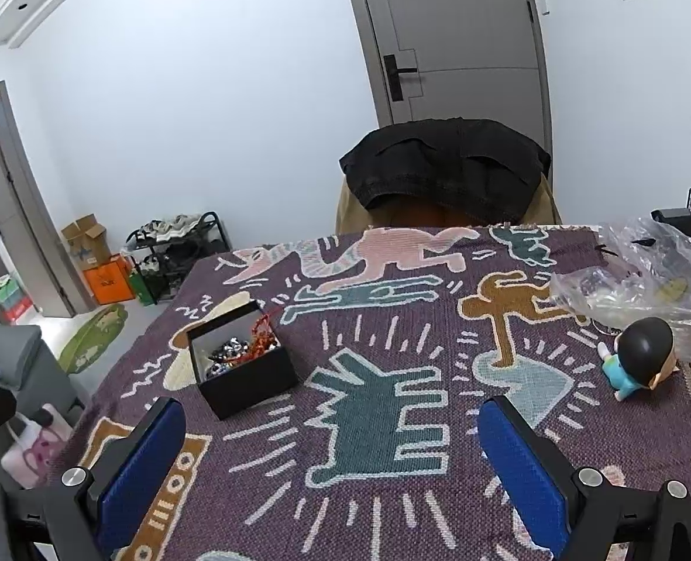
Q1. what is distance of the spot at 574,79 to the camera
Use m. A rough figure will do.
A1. I'd say 1.1 meters.

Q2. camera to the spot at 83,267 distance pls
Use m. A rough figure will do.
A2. Looks like 2.3 meters.

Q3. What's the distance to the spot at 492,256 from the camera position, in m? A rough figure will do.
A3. It's about 0.5 meters away.

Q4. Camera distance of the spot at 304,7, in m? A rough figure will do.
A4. About 1.4 meters from the camera.

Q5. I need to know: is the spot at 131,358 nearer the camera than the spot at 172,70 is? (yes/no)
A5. yes

